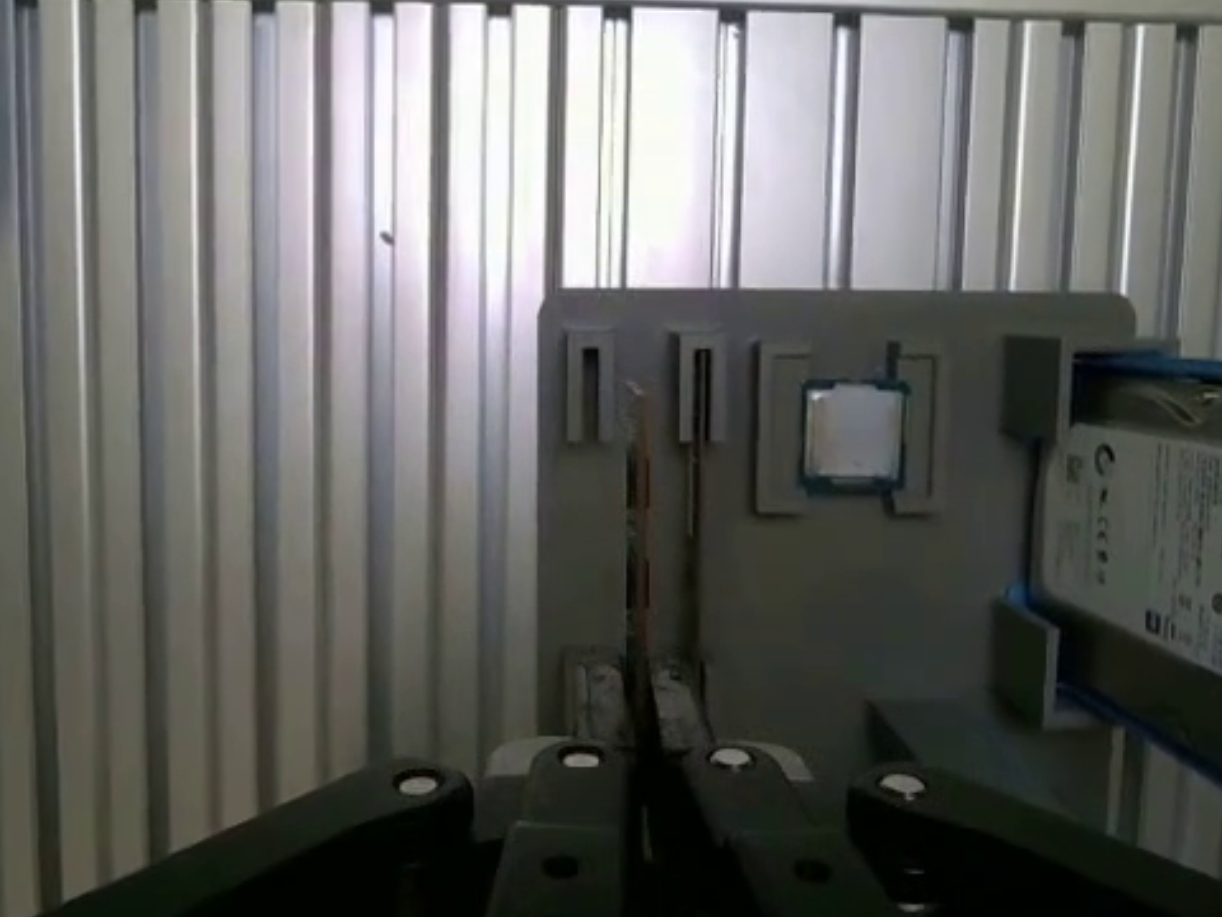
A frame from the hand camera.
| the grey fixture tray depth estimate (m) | 0.346 |
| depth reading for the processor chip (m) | 0.331 |
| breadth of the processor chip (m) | 0.033 |
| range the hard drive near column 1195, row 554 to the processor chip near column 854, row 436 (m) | 0.103 |
